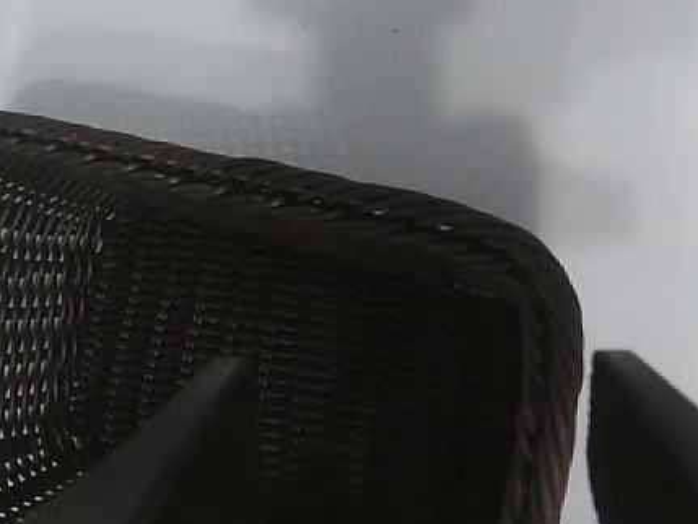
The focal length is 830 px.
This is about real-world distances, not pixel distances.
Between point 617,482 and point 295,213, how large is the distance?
16.2cm

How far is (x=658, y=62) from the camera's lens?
1.034 ft

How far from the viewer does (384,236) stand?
0.240 m

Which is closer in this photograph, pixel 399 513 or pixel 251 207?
pixel 251 207

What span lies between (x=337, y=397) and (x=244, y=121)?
0.136 m

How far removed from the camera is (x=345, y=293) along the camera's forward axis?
0.352 meters

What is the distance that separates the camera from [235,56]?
0.397 m

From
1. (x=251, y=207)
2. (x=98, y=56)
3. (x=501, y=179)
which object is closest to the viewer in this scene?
(x=251, y=207)

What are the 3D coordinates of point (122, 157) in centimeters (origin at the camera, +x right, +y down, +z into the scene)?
(-7.6, -3.6, 28.6)

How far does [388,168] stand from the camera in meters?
0.358

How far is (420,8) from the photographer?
1.180ft

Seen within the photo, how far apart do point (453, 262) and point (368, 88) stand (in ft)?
0.512

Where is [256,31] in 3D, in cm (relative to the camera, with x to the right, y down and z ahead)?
(-4.4, -11.0, 39.4)

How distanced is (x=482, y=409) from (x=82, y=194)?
20.0 cm

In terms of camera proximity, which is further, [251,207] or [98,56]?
[98,56]

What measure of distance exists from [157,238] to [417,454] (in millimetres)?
156

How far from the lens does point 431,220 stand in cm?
23.0

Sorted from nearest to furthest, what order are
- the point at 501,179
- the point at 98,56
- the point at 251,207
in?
1. the point at 251,207
2. the point at 501,179
3. the point at 98,56

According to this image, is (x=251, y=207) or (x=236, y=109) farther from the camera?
(x=236, y=109)

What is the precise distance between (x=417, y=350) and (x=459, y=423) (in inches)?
1.30

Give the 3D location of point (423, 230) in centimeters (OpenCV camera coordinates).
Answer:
(2.1, -0.9, 23.1)

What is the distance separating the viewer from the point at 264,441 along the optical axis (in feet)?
1.191

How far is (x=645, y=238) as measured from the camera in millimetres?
311
